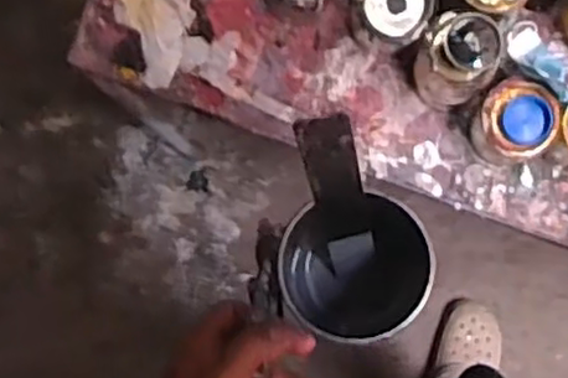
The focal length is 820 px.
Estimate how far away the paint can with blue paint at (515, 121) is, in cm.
77.7
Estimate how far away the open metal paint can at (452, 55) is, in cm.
77.1
